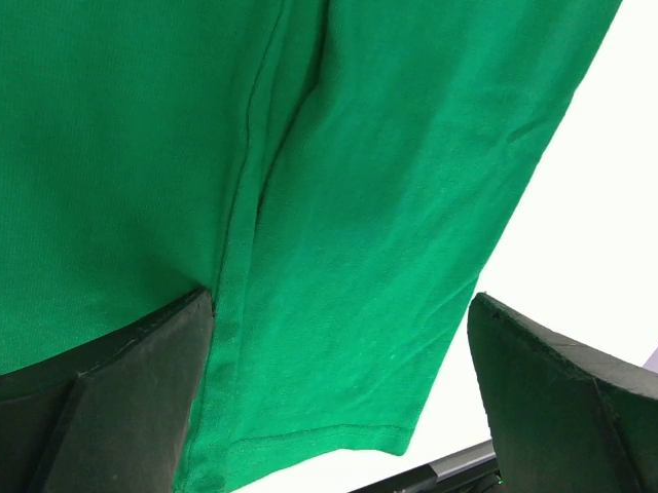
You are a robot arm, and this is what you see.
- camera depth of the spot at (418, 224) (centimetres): 18.1
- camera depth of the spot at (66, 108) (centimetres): 10.1
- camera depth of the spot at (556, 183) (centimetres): 22.1
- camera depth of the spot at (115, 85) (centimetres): 10.3
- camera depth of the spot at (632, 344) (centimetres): 45.1
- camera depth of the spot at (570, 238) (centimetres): 26.1
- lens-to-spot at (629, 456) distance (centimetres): 6.5
